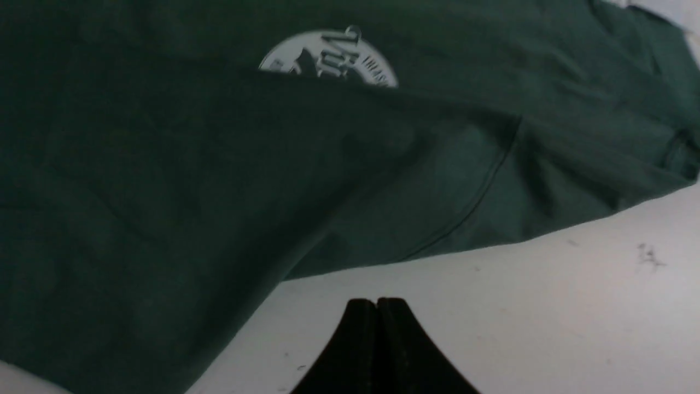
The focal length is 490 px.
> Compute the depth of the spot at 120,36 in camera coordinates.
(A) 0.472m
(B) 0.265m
(B) 0.265m
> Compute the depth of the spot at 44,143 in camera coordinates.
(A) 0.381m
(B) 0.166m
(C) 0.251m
(C) 0.251m
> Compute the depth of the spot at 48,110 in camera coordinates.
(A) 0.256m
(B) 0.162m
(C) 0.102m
(A) 0.256m
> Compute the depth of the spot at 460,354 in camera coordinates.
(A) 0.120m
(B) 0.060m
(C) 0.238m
(C) 0.238m
